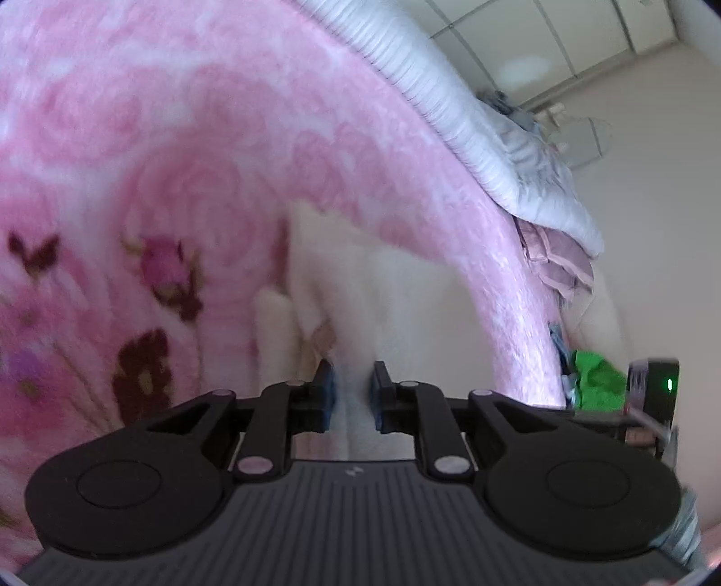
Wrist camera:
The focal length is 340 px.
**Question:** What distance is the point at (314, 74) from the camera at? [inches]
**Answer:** 15.3 in

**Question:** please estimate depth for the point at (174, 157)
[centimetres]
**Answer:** 17.9 cm

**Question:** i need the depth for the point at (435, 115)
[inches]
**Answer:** 26.7 in

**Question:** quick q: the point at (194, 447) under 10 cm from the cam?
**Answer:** Yes

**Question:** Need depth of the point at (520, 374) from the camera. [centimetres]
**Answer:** 55.0 cm

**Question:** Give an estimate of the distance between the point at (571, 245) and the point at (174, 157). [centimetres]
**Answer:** 129.5 cm

